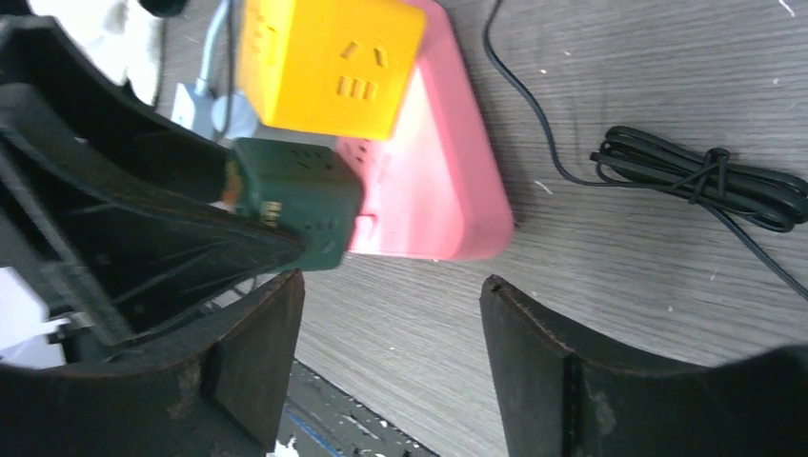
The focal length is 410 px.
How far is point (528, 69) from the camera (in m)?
0.184
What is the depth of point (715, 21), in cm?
13.7
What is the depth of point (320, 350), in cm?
34.1
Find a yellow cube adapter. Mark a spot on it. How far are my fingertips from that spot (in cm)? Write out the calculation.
Where the fingertips would meet: pixel (390, 283), depth ≈ 14.9 cm
Yellow cube adapter: pixel (329, 49), depth ≈ 15.5 cm
Ahead = object depth - fingertip depth = 15.5 - 14.9 = 0.6 cm
Right of the fingertips ≈ -2.3 cm
Down from the fingertips ≈ -8.8 cm
Total distance = sqrt(ahead^2 + right^2 + down^2) = sqrt(0.6^2 + (-2.3)^2 + (-8.8)^2) = 9.1 cm
